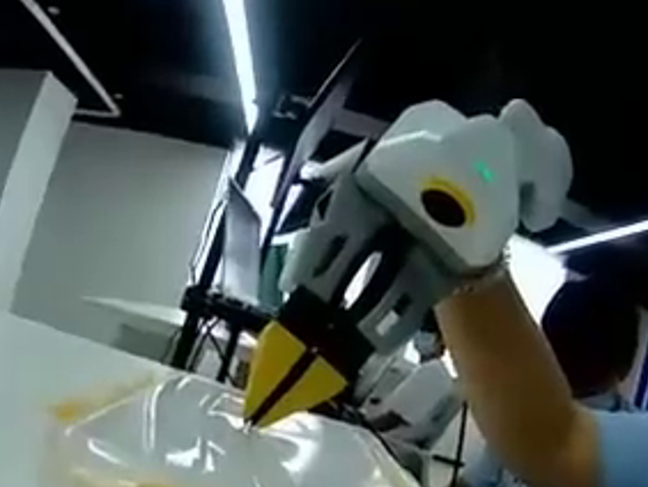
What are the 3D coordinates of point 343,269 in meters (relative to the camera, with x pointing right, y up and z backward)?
(0.009, -0.013, -0.238)

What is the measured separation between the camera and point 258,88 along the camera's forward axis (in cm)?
391.1

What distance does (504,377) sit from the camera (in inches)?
13.99

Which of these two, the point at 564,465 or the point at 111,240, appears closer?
the point at 564,465

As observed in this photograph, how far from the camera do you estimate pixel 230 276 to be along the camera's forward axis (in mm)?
1015

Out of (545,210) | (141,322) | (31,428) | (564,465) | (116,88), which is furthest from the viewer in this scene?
(116,88)

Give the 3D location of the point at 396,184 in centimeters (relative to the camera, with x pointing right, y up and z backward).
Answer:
(3.4, 2.7, -22.2)

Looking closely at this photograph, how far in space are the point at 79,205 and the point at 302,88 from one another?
9.300ft

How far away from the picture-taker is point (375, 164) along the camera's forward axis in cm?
22.3

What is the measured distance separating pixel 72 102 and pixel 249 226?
179.92 inches

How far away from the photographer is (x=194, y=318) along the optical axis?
107.5 cm

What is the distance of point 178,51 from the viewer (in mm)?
3902

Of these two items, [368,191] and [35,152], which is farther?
[35,152]

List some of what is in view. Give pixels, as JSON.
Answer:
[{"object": "box", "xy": [221, 460]}]

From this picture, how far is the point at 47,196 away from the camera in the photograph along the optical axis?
4.951 m

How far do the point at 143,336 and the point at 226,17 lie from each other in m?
1.998

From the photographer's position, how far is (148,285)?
4914 millimetres
